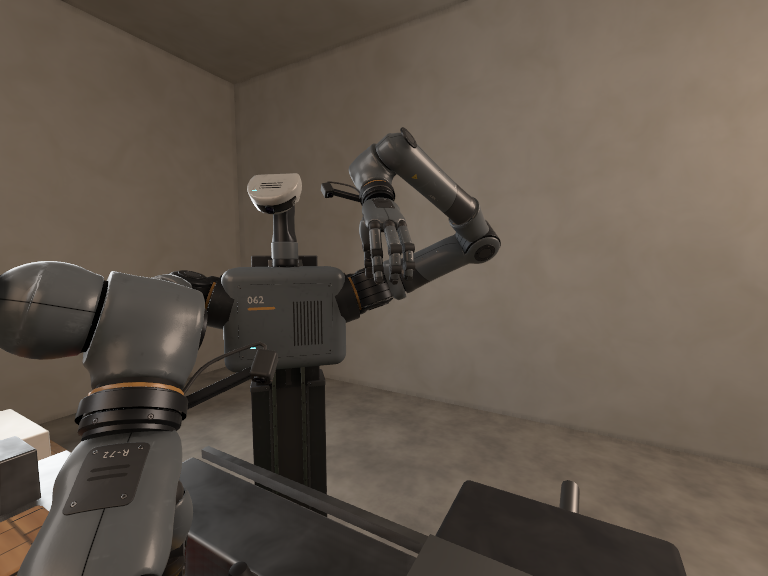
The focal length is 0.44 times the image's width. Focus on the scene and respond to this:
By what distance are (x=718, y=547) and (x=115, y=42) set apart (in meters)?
5.420

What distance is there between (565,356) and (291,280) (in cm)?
253.6

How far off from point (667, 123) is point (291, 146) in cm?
329.7

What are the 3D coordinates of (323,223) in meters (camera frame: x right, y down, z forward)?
(-0.639, -0.682, 3.755)

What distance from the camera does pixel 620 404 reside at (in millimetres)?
2566

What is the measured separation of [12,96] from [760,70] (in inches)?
196.67

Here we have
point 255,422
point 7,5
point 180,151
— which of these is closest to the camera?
point 255,422

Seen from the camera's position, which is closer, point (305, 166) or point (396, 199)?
point (396, 199)

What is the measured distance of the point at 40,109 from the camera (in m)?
2.769

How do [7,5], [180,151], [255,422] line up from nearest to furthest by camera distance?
1. [255,422]
2. [7,5]
3. [180,151]

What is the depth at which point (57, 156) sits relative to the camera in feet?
9.412

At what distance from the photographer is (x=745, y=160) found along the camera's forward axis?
2.148 m

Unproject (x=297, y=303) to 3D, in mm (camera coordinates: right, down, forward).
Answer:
(-204, 36, 836)

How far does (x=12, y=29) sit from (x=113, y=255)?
174.5 cm

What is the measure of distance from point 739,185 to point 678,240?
1.398ft

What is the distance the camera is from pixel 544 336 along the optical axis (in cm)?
277.9

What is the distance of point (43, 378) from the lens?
2850 millimetres

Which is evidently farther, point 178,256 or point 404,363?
point 178,256

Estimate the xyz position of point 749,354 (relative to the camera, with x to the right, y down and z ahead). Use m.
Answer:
(2.271, 0.413, 2.208)

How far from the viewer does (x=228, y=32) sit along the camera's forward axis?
326.2 centimetres

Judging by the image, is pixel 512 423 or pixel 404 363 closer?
pixel 512 423

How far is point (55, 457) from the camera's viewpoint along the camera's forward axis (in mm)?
750

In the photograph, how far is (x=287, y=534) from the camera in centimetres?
43.8
